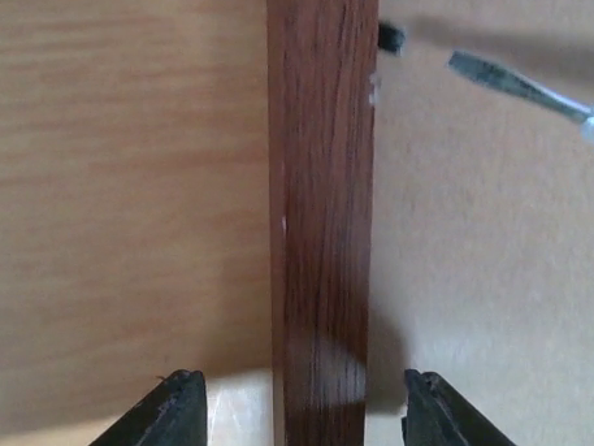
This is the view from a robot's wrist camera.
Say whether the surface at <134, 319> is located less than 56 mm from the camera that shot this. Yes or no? No.
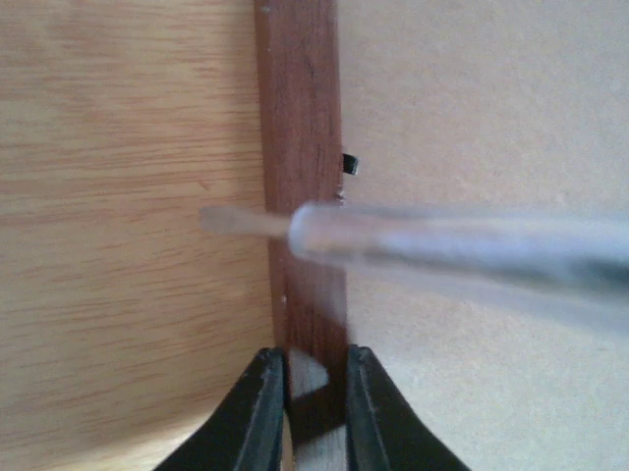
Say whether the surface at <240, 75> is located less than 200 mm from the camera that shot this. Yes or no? Yes.
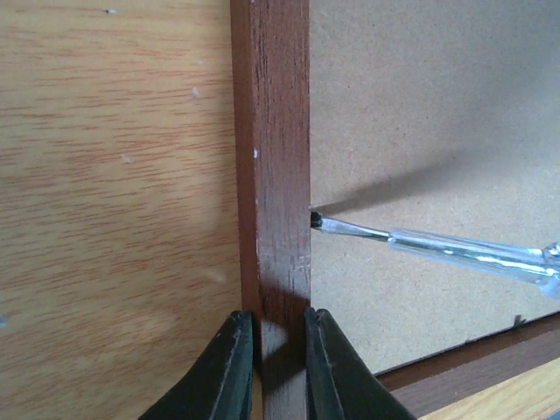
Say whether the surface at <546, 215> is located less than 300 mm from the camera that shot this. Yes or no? Yes.
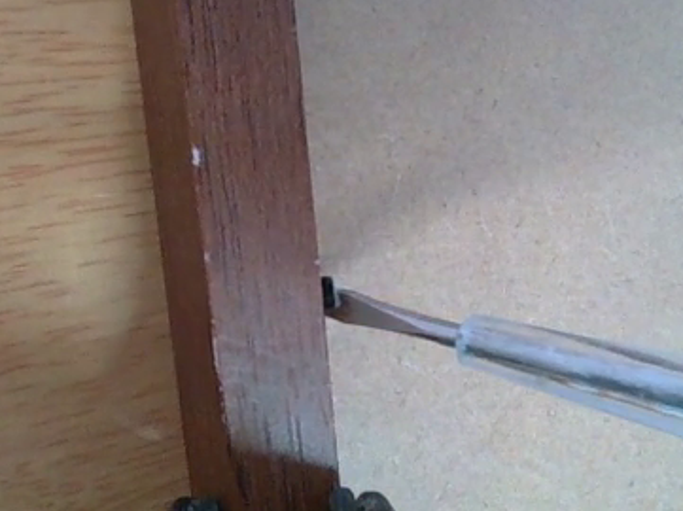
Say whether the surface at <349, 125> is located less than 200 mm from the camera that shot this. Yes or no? Yes.
